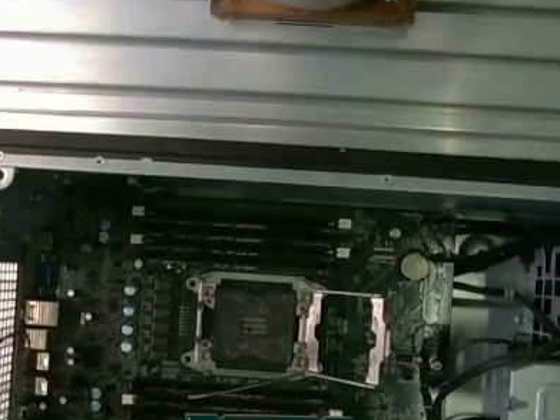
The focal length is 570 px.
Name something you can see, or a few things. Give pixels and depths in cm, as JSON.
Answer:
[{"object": "green board", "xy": [109, 328], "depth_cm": 40.5}]

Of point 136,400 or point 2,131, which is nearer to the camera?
point 2,131

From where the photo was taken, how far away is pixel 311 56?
1.512ft

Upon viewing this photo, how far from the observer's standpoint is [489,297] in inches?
17.27

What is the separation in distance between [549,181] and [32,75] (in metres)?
0.38

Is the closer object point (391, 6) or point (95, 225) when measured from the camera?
point (95, 225)

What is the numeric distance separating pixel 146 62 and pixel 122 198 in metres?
0.12

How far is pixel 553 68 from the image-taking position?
0.47m

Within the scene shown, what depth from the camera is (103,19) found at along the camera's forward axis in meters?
0.46

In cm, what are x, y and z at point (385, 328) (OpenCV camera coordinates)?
(6.7, 7.6, 36.5)

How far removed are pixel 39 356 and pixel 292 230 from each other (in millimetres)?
204

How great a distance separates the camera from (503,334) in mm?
435

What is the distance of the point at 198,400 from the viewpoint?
402 millimetres

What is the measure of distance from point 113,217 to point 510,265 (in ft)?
0.98

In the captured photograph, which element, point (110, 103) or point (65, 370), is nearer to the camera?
point (65, 370)

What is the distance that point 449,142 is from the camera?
1.501 feet

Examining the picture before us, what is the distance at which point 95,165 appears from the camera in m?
0.27

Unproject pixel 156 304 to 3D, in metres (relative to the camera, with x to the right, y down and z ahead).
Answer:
(-0.090, 0.069, 0.404)
